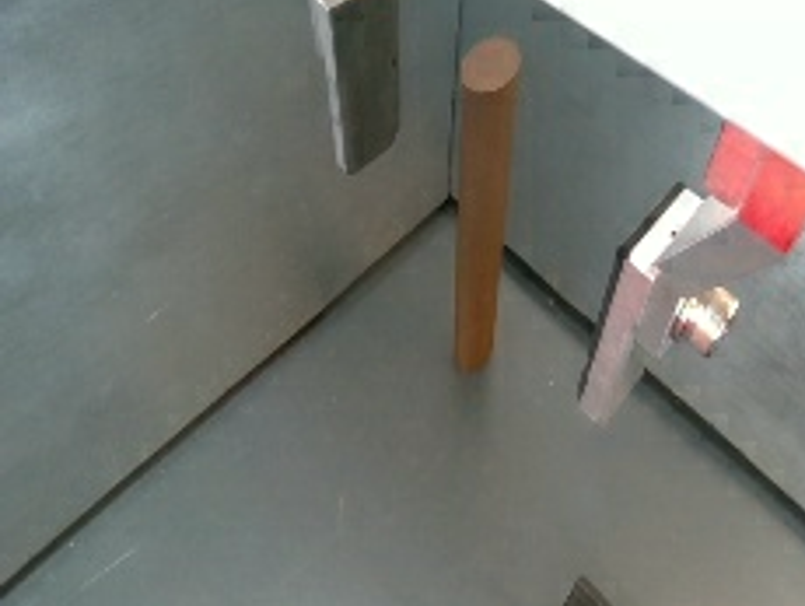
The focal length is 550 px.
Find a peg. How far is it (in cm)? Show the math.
Location: (484, 208)
Edges: (460, 204), (509, 205)
Apparent size = sqrt((509 - 460)^2 + (205 - 204)^2) = 49 px
True size: about 2.4 cm
Distance from the camera = focal length * true size / apparent size = 550 * 2.4 / 49 = 26.9 cm
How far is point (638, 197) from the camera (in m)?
0.340
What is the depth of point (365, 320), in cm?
36.8
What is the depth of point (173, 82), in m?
0.311
